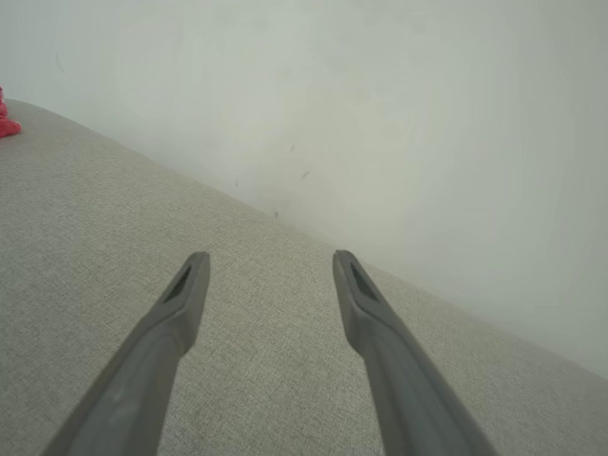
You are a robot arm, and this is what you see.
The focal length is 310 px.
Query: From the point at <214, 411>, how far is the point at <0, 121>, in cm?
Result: 39.8
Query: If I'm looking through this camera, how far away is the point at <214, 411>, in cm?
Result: 16.7
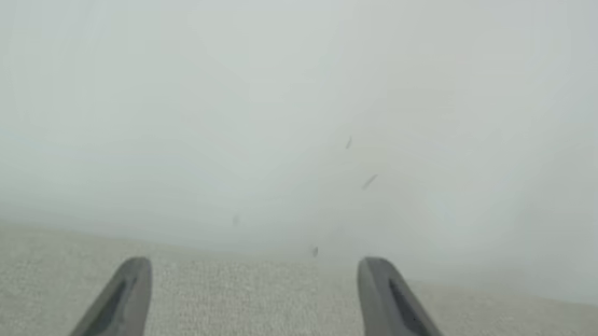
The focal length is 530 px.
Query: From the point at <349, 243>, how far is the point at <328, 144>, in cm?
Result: 11.5
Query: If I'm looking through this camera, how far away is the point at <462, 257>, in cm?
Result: 56.7
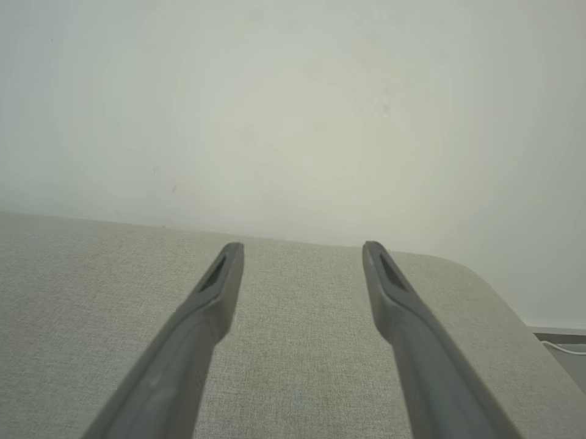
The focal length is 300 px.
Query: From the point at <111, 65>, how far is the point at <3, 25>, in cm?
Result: 18.1
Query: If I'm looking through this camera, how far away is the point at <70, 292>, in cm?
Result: 29.6
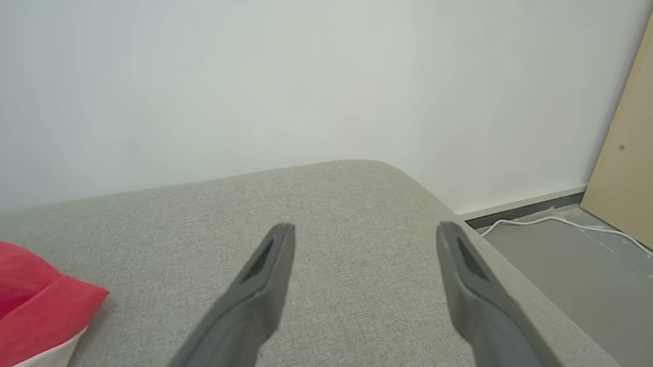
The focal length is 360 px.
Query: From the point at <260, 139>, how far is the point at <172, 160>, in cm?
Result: 13.9
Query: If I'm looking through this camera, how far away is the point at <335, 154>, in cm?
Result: 67.3
